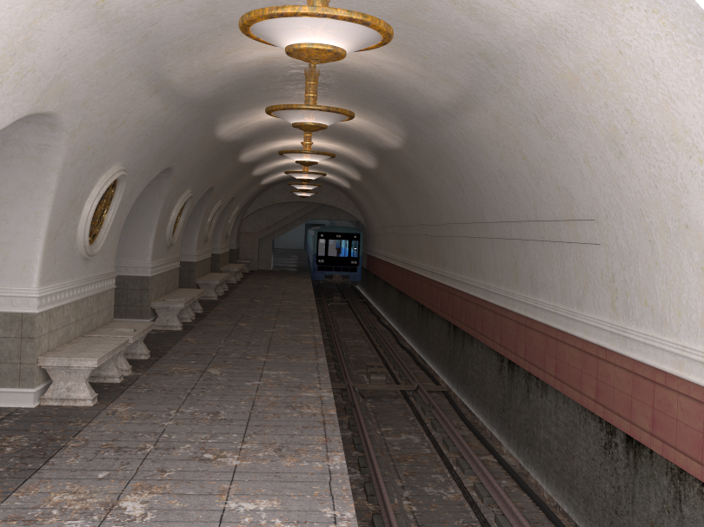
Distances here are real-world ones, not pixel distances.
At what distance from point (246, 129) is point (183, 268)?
6771mm

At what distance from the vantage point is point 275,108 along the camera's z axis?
8309 mm

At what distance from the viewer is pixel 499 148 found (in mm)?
8925

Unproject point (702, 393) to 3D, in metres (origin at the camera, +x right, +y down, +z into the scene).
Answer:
(2.52, 0.94, 5.48)

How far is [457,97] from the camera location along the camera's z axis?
339 inches

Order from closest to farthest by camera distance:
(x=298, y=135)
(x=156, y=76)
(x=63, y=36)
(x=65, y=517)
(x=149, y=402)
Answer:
(x=65, y=517) < (x=63, y=36) < (x=156, y=76) < (x=149, y=402) < (x=298, y=135)

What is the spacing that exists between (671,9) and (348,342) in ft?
58.1

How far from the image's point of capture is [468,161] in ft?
34.9

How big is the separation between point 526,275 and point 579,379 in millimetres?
2152

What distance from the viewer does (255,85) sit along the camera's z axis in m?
10.5

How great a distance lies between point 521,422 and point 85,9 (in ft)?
24.3

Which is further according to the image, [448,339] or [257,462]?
[448,339]

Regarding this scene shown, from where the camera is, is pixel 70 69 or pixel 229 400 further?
pixel 229 400

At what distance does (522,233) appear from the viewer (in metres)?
9.65

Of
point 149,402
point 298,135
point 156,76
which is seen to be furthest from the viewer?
point 298,135

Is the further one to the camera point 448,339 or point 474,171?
point 448,339

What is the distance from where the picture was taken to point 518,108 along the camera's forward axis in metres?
7.41

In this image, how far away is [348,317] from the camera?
90.4 feet

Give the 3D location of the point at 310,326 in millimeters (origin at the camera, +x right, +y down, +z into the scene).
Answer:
(-829, 1258, 15631)

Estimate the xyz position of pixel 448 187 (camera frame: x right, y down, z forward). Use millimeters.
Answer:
(1627, -1281, 12969)

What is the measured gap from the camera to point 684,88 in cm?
465

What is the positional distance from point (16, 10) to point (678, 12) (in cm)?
393

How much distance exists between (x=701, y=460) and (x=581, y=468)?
269cm
